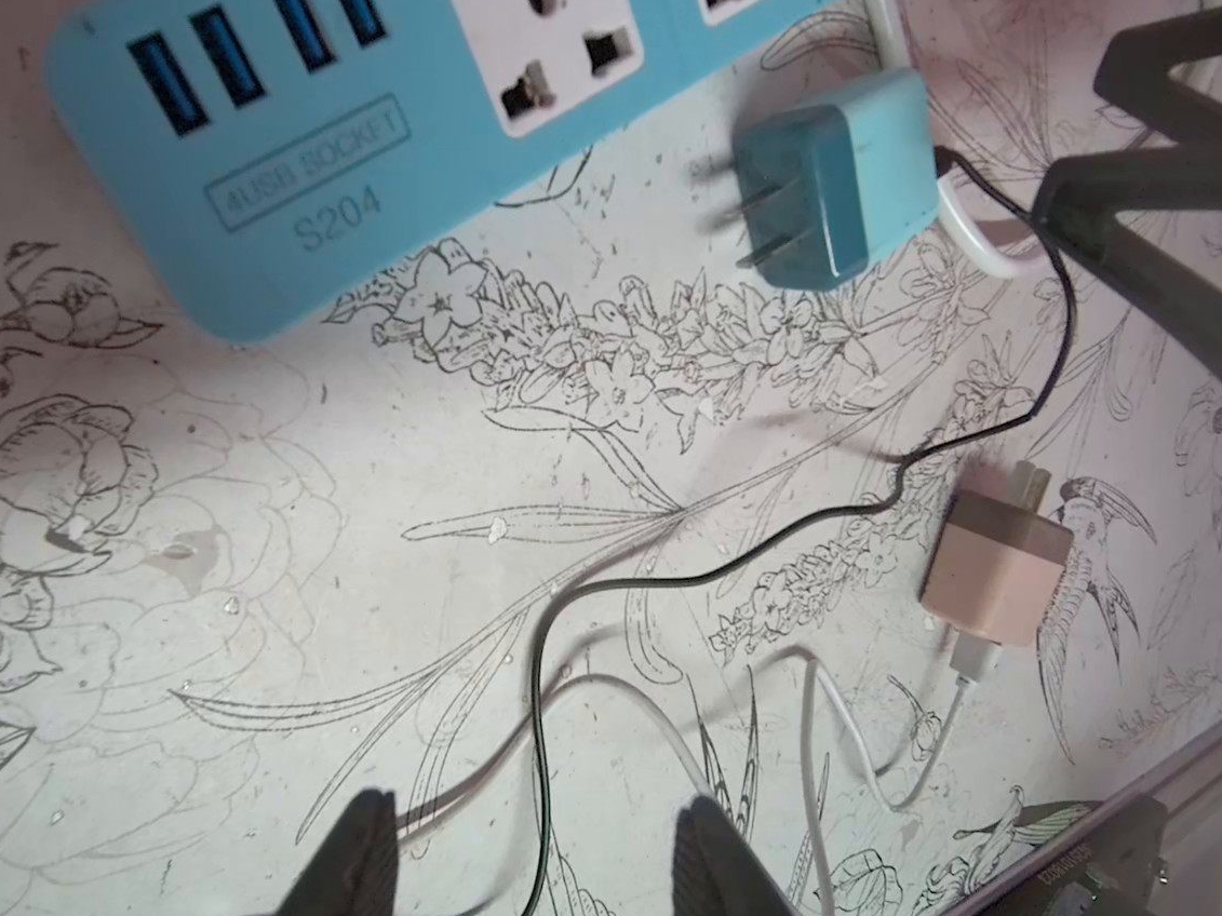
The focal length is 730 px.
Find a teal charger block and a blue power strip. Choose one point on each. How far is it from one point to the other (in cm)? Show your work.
Teal charger block: pixel (830, 164), depth ≈ 17.5 cm
Blue power strip: pixel (290, 116), depth ≈ 11.2 cm
Offset across the image ≈ 10.9 cm
Depth offset = 17.5 − 11.2 = 6.3 cm
Total distance = √(offset across the image² + depth offset²) = √(10.9² + 6.3²) = 12.6 cm
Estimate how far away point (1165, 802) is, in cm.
42.9
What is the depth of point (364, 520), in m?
0.163
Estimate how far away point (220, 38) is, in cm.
10.8
